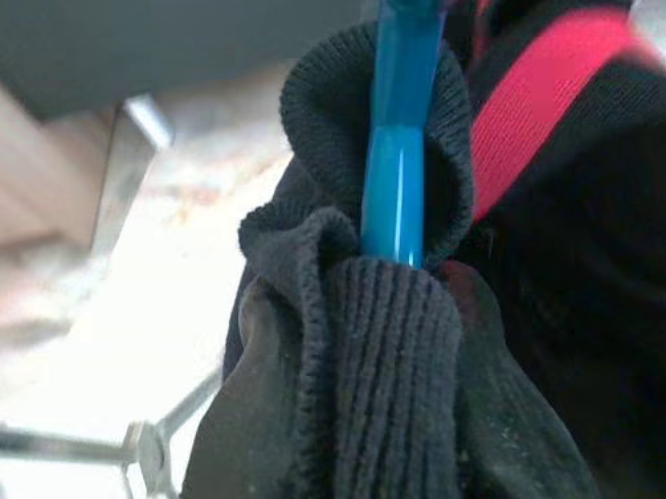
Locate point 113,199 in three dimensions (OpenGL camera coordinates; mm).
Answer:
(-483, 110, -1153)

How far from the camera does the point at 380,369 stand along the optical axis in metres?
0.06

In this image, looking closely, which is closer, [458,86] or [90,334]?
[458,86]

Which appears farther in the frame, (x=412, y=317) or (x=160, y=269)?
(x=160, y=269)

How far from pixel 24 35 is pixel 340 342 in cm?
98.8

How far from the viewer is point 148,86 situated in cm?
93.6

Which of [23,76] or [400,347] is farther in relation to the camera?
[23,76]

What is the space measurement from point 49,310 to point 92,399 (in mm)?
234

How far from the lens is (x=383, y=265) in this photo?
0.06m

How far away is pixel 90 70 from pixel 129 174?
1.055ft

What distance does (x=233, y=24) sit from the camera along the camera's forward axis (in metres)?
0.86

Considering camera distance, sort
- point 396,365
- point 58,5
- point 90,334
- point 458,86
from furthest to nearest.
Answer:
point 90,334
point 58,5
point 458,86
point 396,365

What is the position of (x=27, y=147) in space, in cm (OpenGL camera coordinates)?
(-55.3, 18.4, -94.5)

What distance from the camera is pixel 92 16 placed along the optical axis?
83.1 centimetres

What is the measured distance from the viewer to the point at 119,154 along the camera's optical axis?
1225 millimetres

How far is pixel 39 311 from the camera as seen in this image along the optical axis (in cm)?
103.3

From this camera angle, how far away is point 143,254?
105.3cm

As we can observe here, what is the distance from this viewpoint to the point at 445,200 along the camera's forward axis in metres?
0.08

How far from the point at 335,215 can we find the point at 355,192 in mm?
12

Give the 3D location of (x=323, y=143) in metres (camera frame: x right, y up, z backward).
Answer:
(-0.002, 0.016, -0.082)

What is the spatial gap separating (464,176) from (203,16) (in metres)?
0.88

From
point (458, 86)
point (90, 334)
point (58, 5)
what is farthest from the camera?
point (90, 334)

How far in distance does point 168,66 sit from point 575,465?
96.2 centimetres
